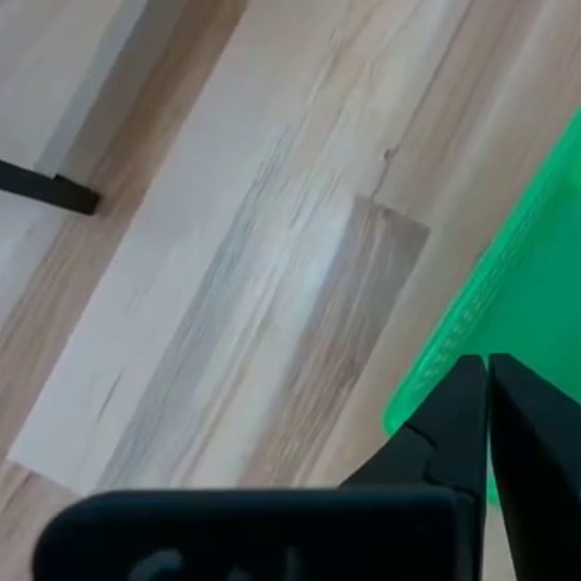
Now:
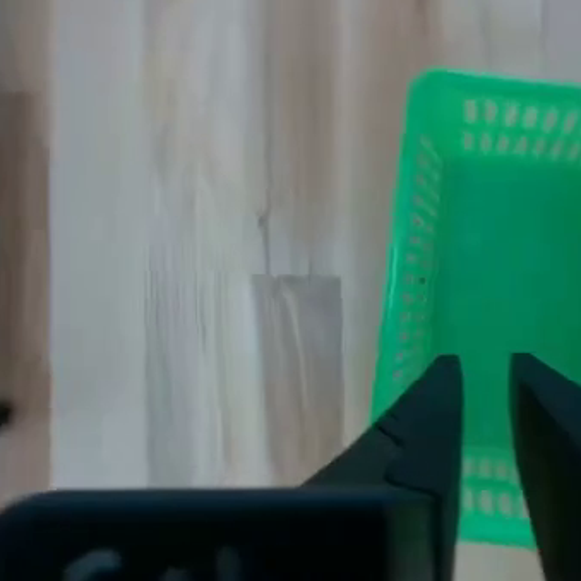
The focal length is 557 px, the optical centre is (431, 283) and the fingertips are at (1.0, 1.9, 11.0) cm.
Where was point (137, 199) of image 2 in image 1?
[295, 87]
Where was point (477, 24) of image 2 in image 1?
out of view
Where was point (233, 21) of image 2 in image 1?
out of view
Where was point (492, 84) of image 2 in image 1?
out of view
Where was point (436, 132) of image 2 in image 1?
[574, 154]
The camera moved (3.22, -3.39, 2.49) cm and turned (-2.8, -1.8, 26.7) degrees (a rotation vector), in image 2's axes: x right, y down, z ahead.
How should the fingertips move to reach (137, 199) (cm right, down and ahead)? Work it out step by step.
Same point in image 1: (295, 87)
Lens distortion: small
With the camera's turn undone = (295, 87) rotated by (2.8, 1.8, -26.7) degrees = (231, 138)
Disparity in x = 231 - 137 = 94 px
Pixels from centre = 231 - 431 = -200 px
Depth = (focal length · move right - pixels from centre · move ahead) / disparity = (557 · 3.22 - (-200) · 2.49) / 94 = (1793.54 - (-498)) / 94 = 2291.54 / 94 = 24.4 cm
Right of the camera = (x - centre x) · depth / focal length = (137 - 431) · 24.4 / 557 = -12.9 cm
Down from the camera = (y - centre y) · depth / focal length = (199 - 283) · 24.4 / 557 = -3.7 cm
From the fingertips = (right, down, depth) - fingertips = (-12.9, -3.7, 24.4) - (1.0, 1.9, 11.0) = (-13.9, -5.6, 13.4) cm
Is that point where the fingertips would close? no
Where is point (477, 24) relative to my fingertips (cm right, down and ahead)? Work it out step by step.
Same point in image 1: out of view, so can't triangulate
Estimated depth ≈ 23.9 cm
Right of the camera = (x - centre x) · depth / focal length = (477 - 431) · 23.9 / 557 = 2.0 cm
Down from the camera = (y - centre y) · depth / focal length = (24 - 283) · 23.9 / 557 = -11.1 cm
From the fingertips = (right, down, depth) - fingertips = (2.0, -11.1, 23.9) - (1.0, 1.9, 11.0) = (1.0, -13.0, 12.9) cm
Is that point where the fingertips would close? no
